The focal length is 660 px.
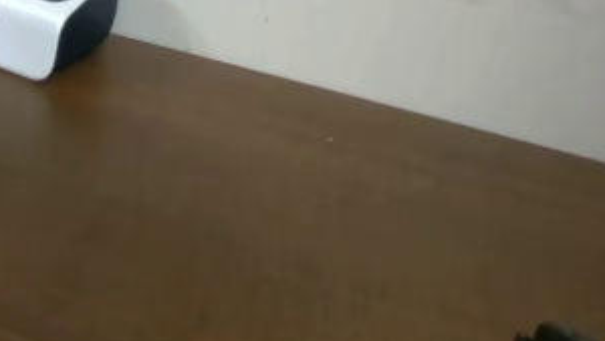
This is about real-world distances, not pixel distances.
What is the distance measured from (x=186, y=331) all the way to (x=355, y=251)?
0.138 m

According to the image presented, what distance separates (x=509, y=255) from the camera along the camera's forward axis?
1.576 feet

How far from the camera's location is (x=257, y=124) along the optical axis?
0.547 meters

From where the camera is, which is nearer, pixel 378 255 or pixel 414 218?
pixel 378 255

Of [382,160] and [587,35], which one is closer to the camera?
[382,160]

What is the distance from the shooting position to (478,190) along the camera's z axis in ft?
1.800

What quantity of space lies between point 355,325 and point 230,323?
71 mm

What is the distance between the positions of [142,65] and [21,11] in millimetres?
128

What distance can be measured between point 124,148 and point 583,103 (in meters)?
0.413

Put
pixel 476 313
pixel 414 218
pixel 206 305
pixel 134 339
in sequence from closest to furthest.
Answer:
pixel 134 339
pixel 206 305
pixel 476 313
pixel 414 218

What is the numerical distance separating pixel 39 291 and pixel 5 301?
19 mm

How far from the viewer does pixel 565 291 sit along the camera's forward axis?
461 millimetres

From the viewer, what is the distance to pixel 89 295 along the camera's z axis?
0.337m

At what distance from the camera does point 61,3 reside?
1.640 feet

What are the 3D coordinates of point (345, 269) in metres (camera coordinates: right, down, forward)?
(0.024, 0.060, 0.417)

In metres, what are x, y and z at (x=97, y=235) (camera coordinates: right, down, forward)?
(-0.121, 0.039, 0.378)

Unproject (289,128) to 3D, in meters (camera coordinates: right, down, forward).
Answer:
(-0.013, -0.036, 0.557)

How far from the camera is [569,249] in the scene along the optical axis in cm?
50.7

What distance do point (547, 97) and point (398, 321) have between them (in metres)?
0.327

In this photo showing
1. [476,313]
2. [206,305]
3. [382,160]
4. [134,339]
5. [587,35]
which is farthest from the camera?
[587,35]

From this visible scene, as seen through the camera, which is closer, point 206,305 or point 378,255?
point 206,305

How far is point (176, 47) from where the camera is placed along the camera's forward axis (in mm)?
641

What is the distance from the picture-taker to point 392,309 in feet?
1.307
